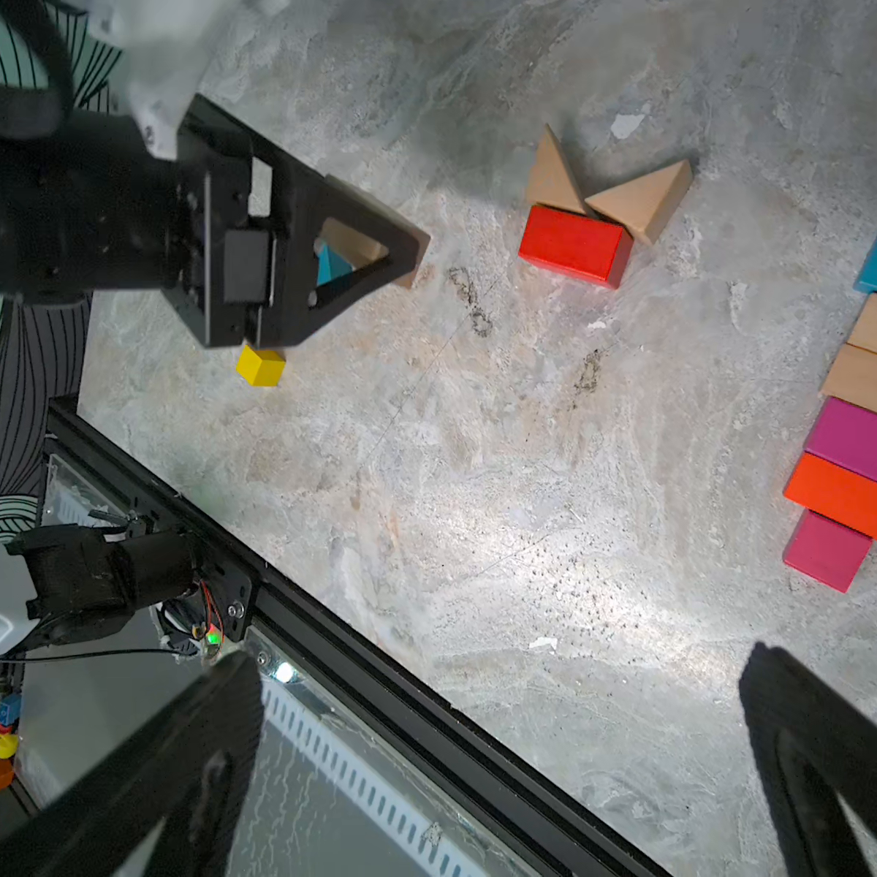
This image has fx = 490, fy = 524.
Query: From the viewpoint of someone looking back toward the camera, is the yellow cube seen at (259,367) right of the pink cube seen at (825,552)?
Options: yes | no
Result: yes
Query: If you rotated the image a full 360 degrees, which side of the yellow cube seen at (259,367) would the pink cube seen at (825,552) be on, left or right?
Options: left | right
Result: right
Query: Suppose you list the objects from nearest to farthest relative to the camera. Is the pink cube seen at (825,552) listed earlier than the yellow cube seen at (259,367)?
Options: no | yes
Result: yes
